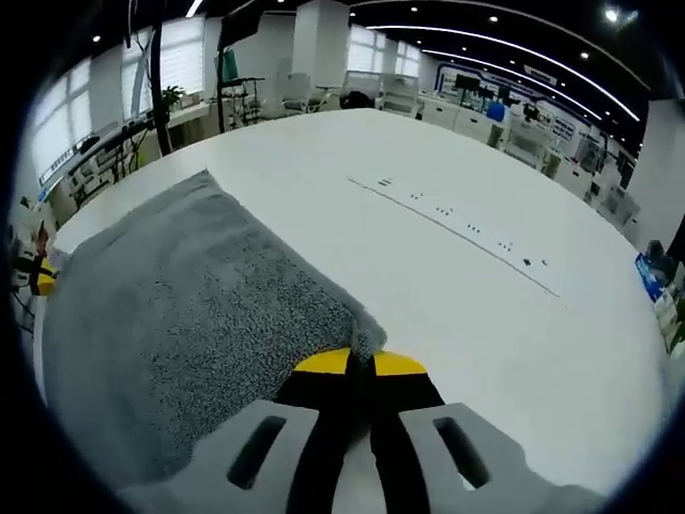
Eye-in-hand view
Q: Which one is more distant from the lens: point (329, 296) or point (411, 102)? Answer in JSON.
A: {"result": "point (411, 102)"}
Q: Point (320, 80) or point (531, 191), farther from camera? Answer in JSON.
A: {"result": "point (320, 80)"}
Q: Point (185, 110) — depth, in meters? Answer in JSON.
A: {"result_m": 1.42}
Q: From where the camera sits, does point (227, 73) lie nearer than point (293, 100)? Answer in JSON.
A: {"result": true}
